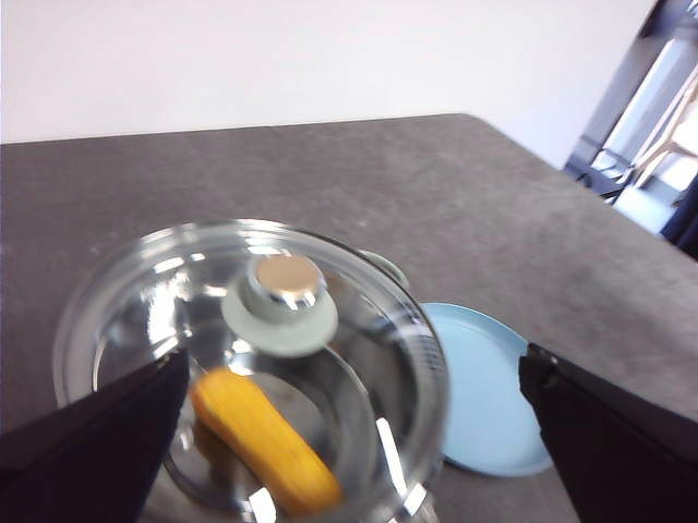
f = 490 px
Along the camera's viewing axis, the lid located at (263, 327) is 294 millimetres out.
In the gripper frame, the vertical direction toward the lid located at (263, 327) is down.
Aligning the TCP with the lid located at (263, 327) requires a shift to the left.
